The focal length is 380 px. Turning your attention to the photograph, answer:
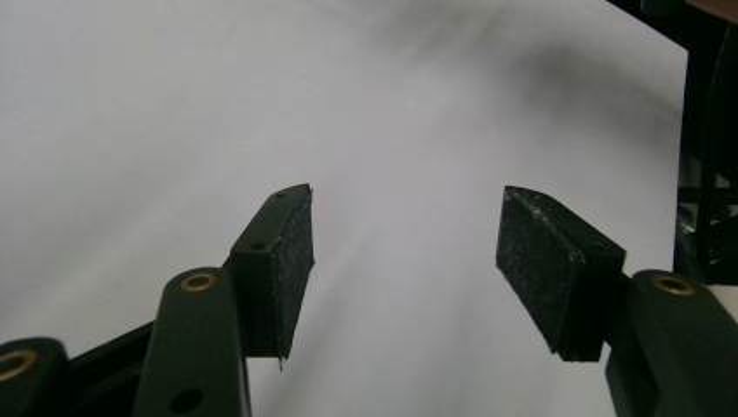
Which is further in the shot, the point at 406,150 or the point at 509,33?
the point at 509,33

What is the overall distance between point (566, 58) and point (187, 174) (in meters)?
0.304

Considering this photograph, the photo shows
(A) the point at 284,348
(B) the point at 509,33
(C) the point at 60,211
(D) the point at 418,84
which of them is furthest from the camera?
(B) the point at 509,33

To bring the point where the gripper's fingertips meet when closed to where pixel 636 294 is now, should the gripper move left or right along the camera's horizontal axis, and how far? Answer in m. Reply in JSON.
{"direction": "right", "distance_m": 0.037}

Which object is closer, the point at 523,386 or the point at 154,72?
the point at 523,386

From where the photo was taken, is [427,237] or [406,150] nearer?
[427,237]

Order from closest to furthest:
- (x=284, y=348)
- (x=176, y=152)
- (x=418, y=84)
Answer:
(x=284, y=348) → (x=176, y=152) → (x=418, y=84)

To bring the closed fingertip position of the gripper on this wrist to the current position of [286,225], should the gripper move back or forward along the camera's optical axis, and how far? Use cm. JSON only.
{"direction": "back", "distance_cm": 3.1}

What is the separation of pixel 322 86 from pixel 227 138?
0.218 feet

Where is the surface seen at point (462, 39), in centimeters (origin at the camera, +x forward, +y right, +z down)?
(28.2, 7.1, -12.7)

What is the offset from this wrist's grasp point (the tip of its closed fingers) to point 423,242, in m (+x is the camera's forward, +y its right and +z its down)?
(0.078, 0.018, 0.011)

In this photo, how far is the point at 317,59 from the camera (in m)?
0.230

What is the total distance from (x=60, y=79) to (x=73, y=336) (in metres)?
0.123

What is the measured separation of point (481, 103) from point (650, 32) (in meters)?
0.259

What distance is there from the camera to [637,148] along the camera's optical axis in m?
0.278

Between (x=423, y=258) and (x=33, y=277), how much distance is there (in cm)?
15.8

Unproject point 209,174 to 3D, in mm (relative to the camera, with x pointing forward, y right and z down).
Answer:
(176, -74, -16)

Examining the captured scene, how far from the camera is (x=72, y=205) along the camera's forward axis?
153 millimetres

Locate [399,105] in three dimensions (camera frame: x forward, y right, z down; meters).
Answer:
(0.232, 0.020, -0.063)

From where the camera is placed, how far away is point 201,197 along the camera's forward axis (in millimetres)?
169

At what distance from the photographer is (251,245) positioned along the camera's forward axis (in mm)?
73

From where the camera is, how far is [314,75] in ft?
0.733

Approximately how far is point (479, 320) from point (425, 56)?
0.180 meters

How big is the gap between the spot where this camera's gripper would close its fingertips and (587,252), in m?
0.051

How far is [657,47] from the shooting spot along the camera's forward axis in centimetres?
36.1

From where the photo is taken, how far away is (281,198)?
95 mm

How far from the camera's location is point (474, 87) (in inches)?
10.20
